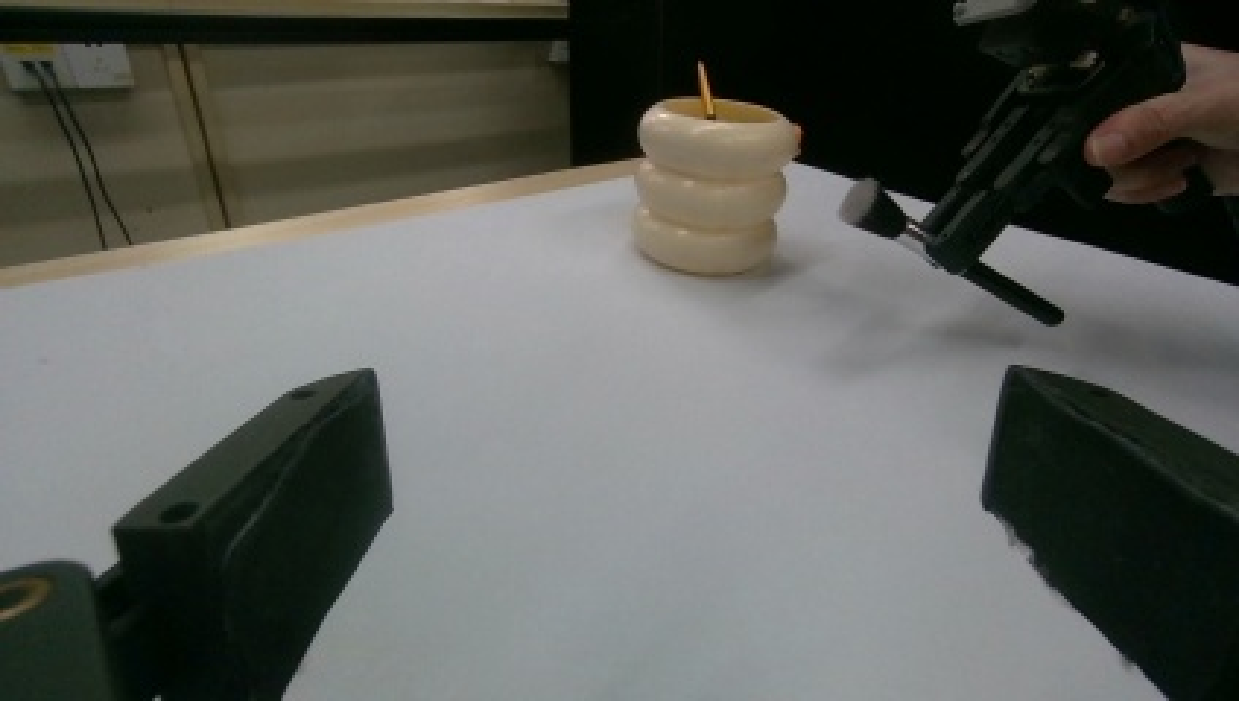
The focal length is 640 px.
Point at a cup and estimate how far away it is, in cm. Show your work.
Location: (711, 182)
Endpoints: (634, 180), (785, 192)
Apparent span = √((785 − 634)² + (192 − 180)²) = 151 px
True span ≈ 9.9 cm
Distance from the camera = focal length × true span ÷ apparent span = 640 × 9.9 ÷ 151 = 42.0 cm
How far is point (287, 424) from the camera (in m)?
0.071
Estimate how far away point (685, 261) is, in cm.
41.9
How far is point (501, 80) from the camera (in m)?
1.745
